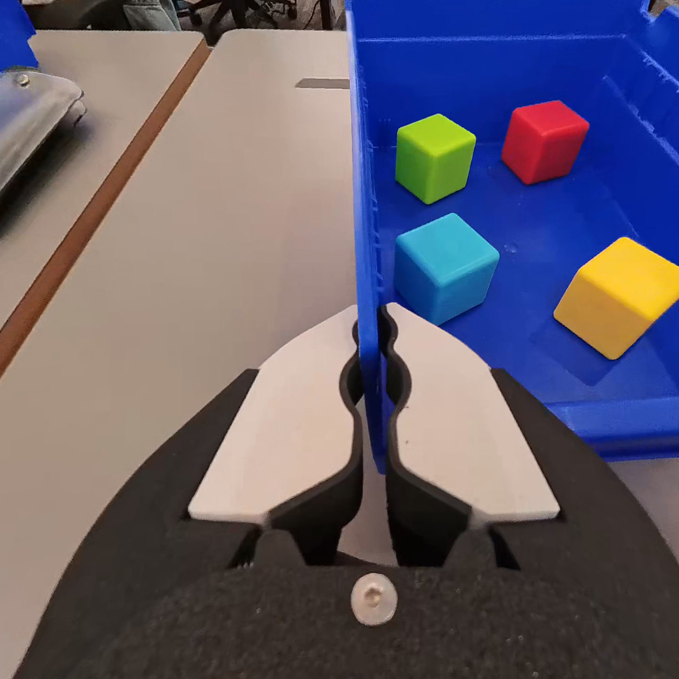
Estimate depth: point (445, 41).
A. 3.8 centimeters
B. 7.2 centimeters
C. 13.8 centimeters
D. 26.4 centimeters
D.
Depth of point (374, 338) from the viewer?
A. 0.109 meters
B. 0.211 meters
A.
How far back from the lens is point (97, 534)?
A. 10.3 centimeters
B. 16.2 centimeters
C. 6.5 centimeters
C.
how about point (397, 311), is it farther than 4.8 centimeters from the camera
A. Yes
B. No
A.
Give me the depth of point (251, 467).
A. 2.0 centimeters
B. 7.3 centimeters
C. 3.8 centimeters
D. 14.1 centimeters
B.
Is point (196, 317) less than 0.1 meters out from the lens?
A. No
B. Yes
A.
